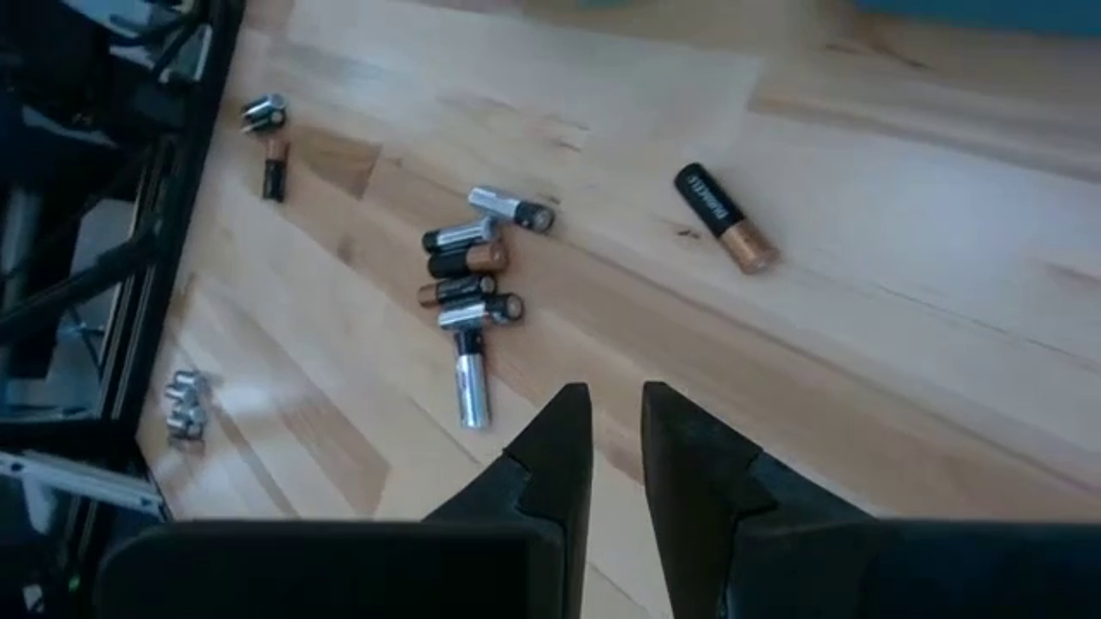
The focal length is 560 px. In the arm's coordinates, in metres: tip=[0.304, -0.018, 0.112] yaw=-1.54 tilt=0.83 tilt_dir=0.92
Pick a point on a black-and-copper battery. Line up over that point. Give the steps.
Black-and-copper battery: pixel (750, 250)
Spot straight below the gripper: (799, 401)
Gap right in the picture ≈ -0.010 m
Gap up in the picture ≈ 0.053 m
Picture right, in the arm's axes = (cos(yaw), sin(yaw)) = (cos(-1.54), sin(-1.54)) = (0.031, -1.000)
Picture up, in the arm's axes = (-sin(yaw), cos(yaw)) = (1.000, 0.031)
Move = gap right · picture right + gap up · picture up = -0.010 · (0.031, -1.000) + 0.053 · (1.000, 0.031) = (0.053, 0.012) m
Goal = tip + move = (0.304, -0.018) + (0.053, 0.012) = (0.357, -0.006) m
Distance to move = √(0.053² + 0.012²) = 0.054 m
Lined up before moving (within 0.02 m)? 0.054 ≥ 0.02, so no
